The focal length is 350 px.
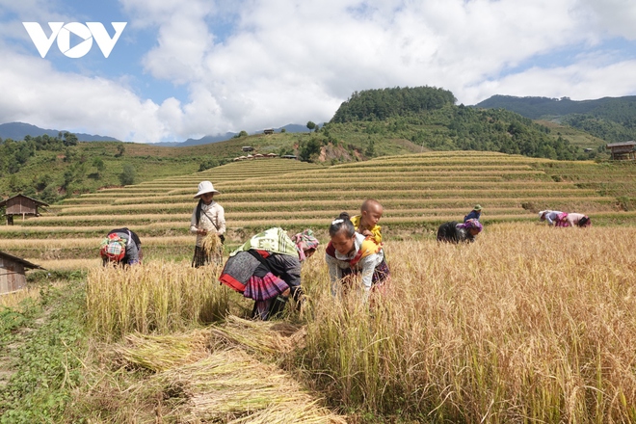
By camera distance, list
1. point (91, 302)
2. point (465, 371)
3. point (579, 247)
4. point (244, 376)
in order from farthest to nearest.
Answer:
point (579, 247) > point (91, 302) > point (244, 376) > point (465, 371)

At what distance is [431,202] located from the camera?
24250mm

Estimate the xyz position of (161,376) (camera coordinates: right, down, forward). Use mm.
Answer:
(-1170, 1228, 2625)

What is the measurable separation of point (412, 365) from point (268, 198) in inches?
982

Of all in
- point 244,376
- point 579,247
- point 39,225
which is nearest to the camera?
point 244,376

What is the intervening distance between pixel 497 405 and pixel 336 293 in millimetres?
1359

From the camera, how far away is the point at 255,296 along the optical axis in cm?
352

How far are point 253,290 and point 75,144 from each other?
90.0m

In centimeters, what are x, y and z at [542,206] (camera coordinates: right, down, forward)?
(1514, -36, 2373)

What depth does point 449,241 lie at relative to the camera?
6.65 meters

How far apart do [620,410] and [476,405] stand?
2.01 feet

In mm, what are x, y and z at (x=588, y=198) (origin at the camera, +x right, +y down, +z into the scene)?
(19318, -930, 25109)

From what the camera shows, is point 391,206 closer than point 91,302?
No

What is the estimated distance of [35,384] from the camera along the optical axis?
2580 millimetres

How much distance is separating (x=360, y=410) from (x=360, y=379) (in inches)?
7.3

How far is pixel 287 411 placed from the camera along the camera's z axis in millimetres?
2125

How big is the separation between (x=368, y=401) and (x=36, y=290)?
445 inches

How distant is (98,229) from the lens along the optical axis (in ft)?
66.8

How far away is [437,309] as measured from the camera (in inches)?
94.7

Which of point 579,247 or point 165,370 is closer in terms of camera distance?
point 165,370

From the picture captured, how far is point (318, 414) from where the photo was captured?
7.18 feet

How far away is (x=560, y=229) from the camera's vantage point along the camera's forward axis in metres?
10.0

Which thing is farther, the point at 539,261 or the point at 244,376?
the point at 539,261
